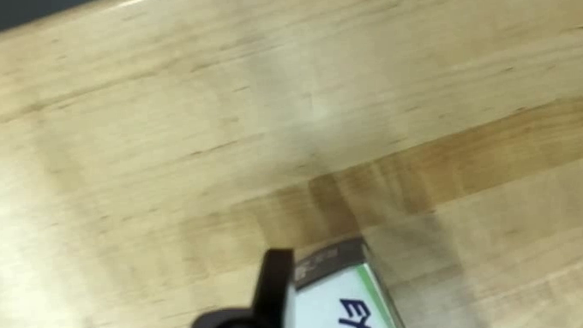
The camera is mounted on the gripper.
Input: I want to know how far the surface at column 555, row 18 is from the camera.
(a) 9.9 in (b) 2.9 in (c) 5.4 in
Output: (a) 9.9 in
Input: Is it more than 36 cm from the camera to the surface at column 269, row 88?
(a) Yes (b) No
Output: (b) No
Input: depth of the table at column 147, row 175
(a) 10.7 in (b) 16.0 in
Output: (a) 10.7 in
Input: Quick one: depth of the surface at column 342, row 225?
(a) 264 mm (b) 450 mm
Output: (a) 264 mm
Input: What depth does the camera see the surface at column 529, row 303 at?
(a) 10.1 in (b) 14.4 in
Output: (a) 10.1 in
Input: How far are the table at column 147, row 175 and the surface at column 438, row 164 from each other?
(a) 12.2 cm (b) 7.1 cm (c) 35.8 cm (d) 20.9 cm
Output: (a) 12.2 cm
